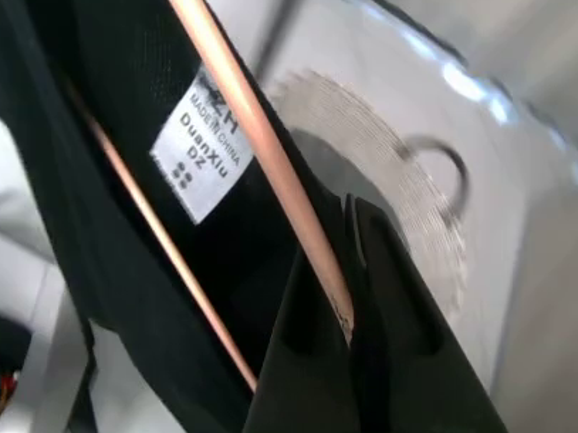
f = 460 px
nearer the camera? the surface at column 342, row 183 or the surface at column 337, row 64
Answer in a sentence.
The surface at column 342, row 183 is the nearer one.
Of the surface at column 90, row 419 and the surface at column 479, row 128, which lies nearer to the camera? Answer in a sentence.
The surface at column 90, row 419 is in front.
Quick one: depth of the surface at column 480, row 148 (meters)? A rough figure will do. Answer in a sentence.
The surface at column 480, row 148 sits about 1.4 m away.
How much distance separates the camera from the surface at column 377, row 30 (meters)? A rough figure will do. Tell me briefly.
About 1.4 m.
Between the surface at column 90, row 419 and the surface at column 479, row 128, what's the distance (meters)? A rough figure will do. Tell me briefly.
About 1.3 m.
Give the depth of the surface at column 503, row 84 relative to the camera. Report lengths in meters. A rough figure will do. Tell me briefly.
Somewhere near 1.4 m.
